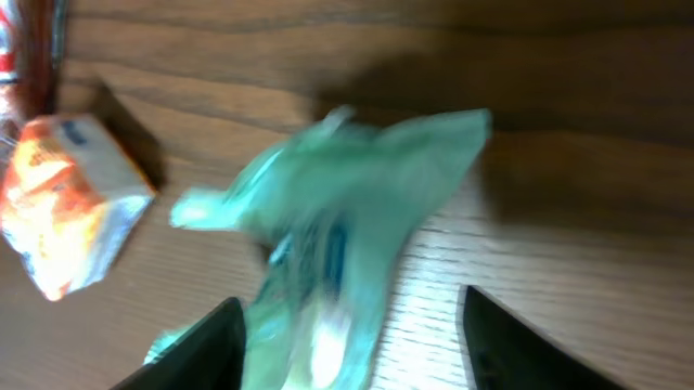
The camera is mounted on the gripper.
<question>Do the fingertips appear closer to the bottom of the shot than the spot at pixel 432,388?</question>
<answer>no</answer>
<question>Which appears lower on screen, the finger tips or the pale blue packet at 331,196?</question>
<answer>the finger tips</answer>
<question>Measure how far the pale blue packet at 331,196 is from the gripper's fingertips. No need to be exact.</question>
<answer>roughly 4 cm</answer>
